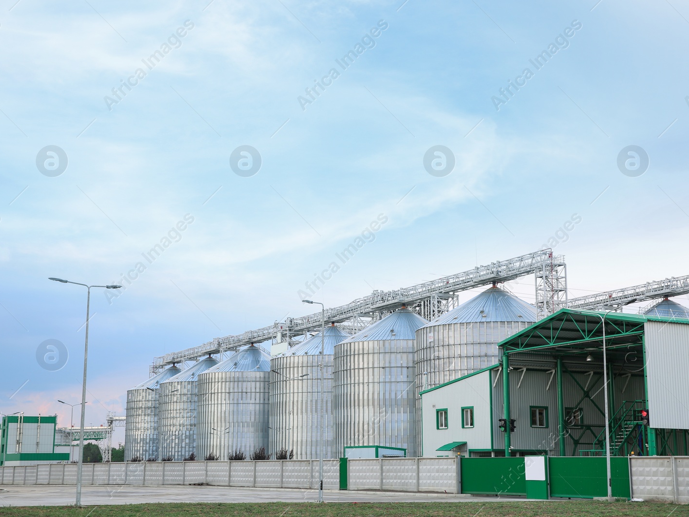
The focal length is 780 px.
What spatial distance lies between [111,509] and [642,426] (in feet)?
108

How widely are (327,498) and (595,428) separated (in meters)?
22.7

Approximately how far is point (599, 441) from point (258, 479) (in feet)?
78.1

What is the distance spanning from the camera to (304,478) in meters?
51.3

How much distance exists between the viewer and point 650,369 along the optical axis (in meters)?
39.9

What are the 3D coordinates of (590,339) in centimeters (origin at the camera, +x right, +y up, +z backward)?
(1351, -447, -4275)

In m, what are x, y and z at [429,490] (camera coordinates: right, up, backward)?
(4.80, -13.04, -43.85)

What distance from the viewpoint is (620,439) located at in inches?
2000

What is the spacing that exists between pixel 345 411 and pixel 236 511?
46486 mm

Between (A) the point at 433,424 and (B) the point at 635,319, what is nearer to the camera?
(B) the point at 635,319

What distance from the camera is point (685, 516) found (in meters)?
25.0

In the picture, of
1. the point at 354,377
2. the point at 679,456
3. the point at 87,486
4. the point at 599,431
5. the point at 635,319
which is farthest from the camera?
the point at 354,377

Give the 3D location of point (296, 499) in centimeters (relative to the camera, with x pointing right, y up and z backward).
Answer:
(-241, -1212, -3918)

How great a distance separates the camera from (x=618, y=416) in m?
52.1

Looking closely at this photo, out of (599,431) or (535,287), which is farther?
(535,287)

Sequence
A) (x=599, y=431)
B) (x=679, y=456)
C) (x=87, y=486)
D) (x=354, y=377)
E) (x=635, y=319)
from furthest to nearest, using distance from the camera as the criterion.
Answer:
(x=354, y=377)
(x=87, y=486)
(x=599, y=431)
(x=635, y=319)
(x=679, y=456)

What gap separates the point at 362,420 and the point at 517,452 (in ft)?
76.3

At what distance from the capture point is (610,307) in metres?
77.7

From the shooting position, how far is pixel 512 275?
226 feet

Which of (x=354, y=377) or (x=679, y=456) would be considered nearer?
(x=679, y=456)

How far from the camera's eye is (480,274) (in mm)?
71089

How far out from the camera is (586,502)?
32.9 meters

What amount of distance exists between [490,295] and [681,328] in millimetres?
26995
